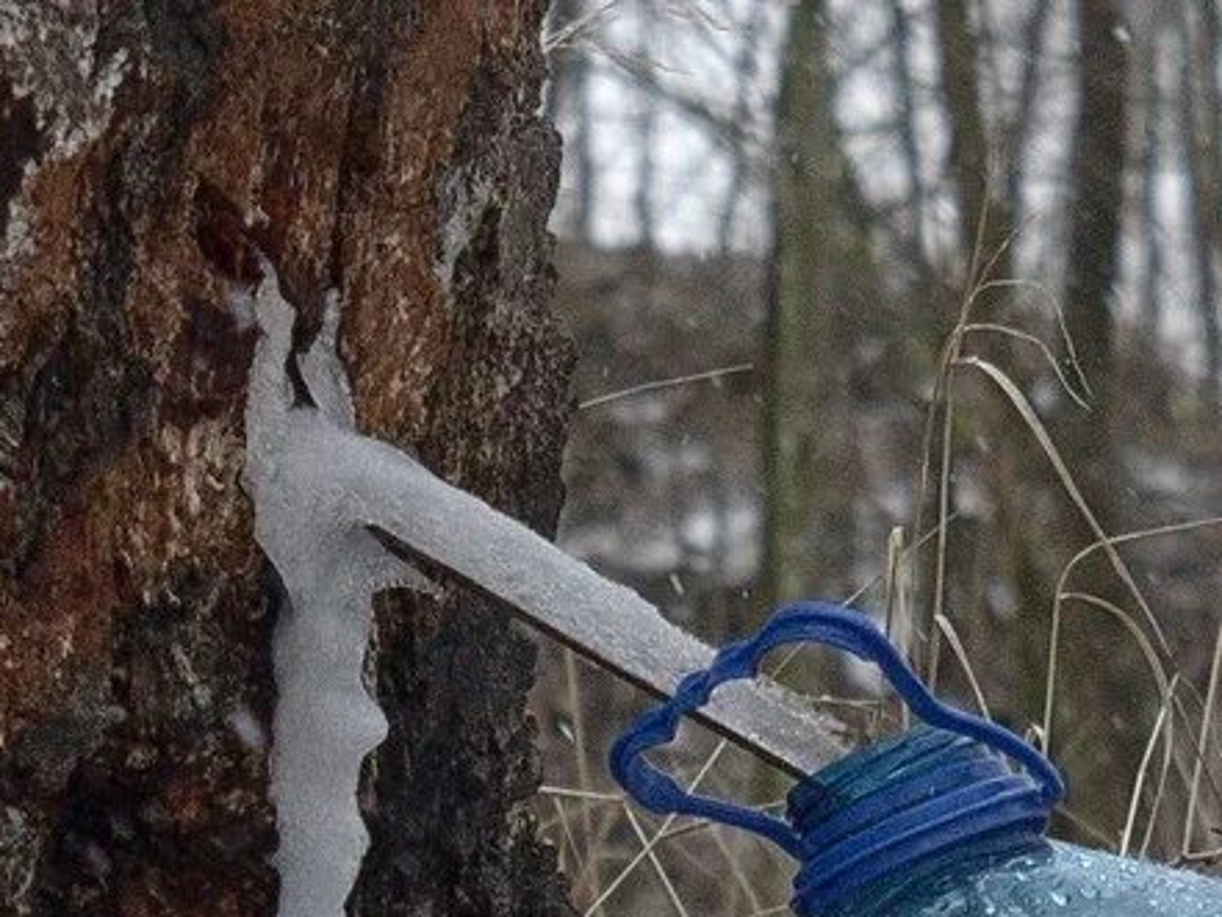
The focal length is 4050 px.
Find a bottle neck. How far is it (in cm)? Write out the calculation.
Pixel: (907, 824)
Edge pixels: (799, 868), (1026, 779)
Size in the image = √((1026 - 799)² + (868 - 779)²) = 244 px
True size ≈ 4.9 cm
Depth = focal length · true size / size in the image = 4050 · 4.9 / 244 = 81.3 cm
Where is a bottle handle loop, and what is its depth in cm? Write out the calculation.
Pixel: (744, 663)
Edge pixels: (616, 746), (1032, 746)
Size in the image = 1032 - 616 = 416 px
True size ≈ 8.4 cm
Depth = focal length · true size / size in the image = 4050 · 8.4 / 416 = 81.8 cm
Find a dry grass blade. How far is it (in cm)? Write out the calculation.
Pixel: (1068, 483)
Edge pixels: (985, 358), (1170, 649)
Size in the image = √((1170 - 985)² + (649 - 358)²) = 345 px
True size ≈ 9.9 cm
Depth = focal length · true size / size in the image = 4050 · 9.9 / 345 = 116.2 cm
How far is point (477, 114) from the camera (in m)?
0.914
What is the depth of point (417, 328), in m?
0.909
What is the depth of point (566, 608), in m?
0.873
